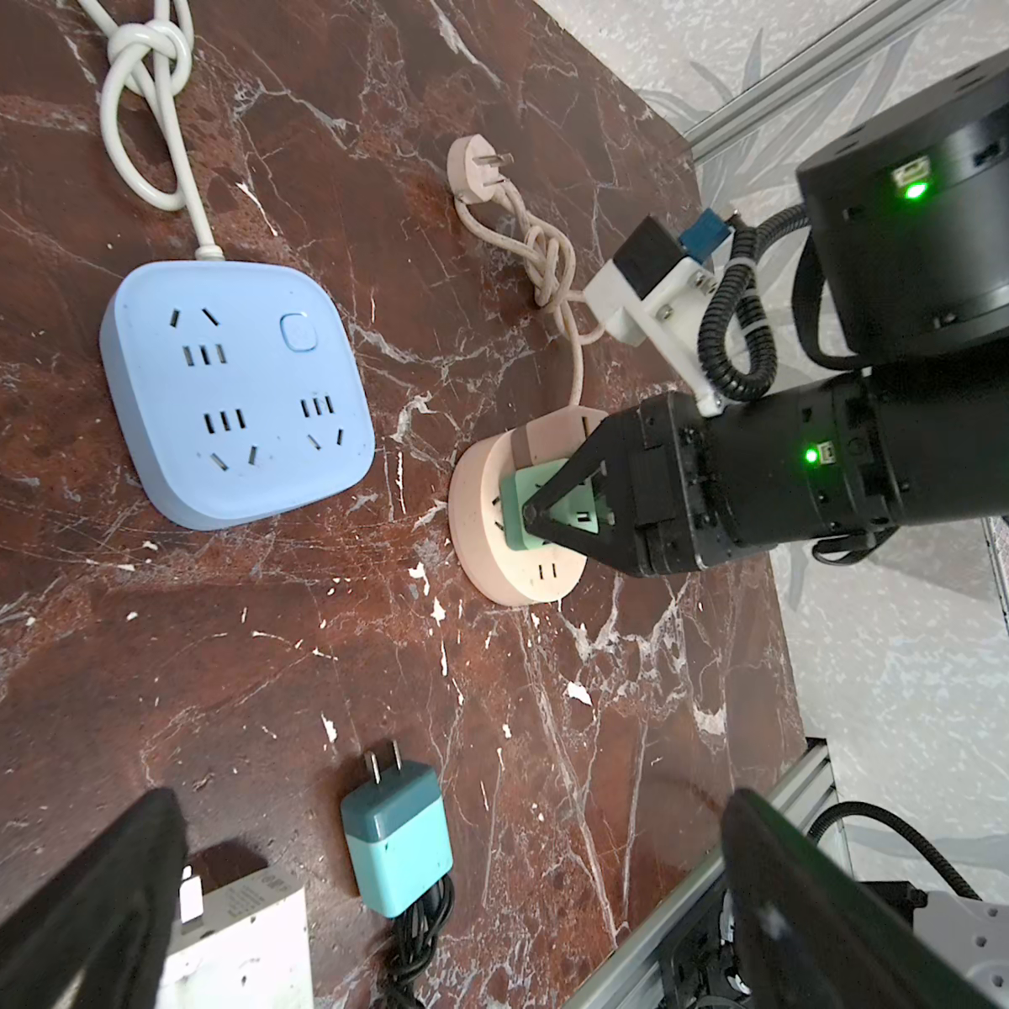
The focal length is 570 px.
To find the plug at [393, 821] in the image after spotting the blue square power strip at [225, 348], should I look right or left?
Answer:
Right
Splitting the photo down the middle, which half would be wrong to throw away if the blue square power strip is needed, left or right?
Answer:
Left
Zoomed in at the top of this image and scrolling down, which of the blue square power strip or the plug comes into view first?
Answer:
The blue square power strip
